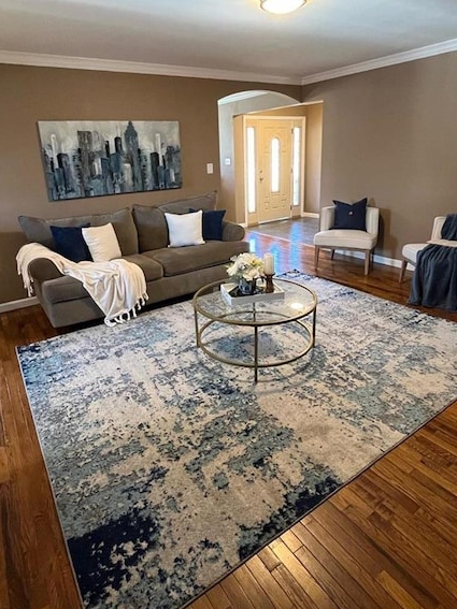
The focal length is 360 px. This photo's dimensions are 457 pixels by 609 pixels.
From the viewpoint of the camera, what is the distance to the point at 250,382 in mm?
2522

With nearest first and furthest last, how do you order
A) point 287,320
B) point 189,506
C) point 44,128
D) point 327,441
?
point 189,506 < point 327,441 < point 287,320 < point 44,128

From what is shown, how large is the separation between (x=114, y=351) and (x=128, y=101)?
2.84 meters

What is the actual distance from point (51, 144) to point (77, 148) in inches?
10.5

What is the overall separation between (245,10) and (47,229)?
2616 mm

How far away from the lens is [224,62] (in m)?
3.91

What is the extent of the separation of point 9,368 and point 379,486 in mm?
2598

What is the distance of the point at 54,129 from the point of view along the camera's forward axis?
353 centimetres

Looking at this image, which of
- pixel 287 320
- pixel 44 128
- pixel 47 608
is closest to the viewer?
pixel 47 608

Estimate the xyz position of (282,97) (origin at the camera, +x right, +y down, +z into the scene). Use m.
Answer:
(0.83, -3.25, 5.33)

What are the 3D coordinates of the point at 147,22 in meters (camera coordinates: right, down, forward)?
(-0.61, -2.15, 2.50)

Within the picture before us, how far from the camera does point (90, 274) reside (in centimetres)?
320

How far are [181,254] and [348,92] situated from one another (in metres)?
3.17

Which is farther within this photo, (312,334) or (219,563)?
(312,334)

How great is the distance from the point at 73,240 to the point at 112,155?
1.18 m

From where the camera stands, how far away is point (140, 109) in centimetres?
395

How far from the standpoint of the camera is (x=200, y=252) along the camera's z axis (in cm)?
386

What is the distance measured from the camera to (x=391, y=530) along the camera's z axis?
5.33 feet

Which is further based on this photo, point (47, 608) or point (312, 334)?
point (312, 334)

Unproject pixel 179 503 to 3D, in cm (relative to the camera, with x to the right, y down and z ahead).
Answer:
(-22, 87, 174)

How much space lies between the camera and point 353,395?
2.37 meters

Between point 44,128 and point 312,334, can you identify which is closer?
point 312,334

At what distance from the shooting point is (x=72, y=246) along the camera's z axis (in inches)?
135
